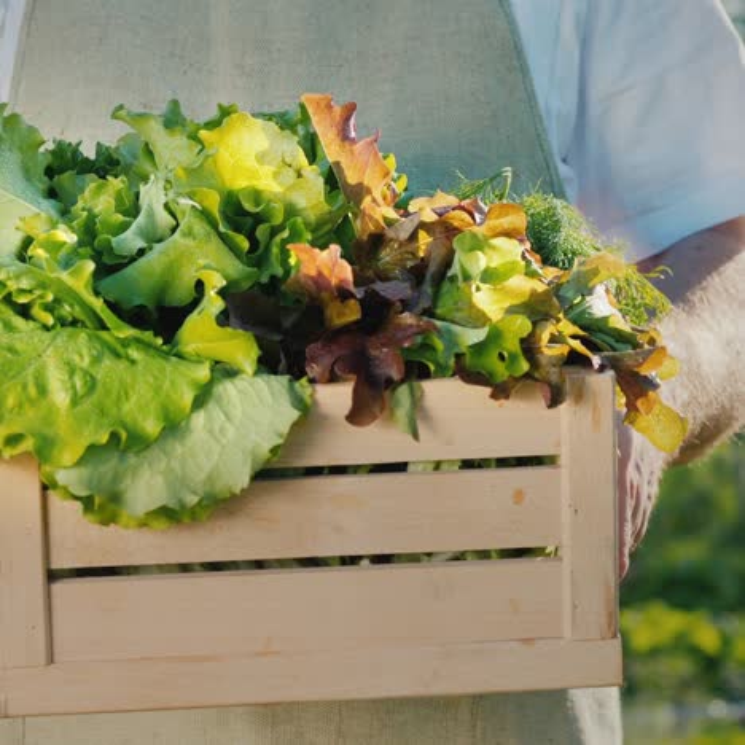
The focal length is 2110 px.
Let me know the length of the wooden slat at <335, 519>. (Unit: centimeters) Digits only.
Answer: 31
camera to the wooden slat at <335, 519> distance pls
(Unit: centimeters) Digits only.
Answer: 129
